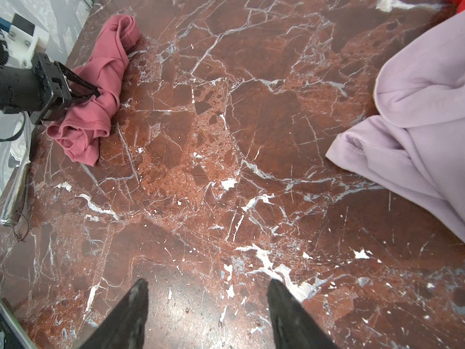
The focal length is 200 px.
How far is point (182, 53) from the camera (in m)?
0.368
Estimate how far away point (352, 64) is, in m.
0.247
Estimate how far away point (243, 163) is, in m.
0.267
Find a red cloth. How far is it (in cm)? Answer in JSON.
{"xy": [78, 131], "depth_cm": 36.4}
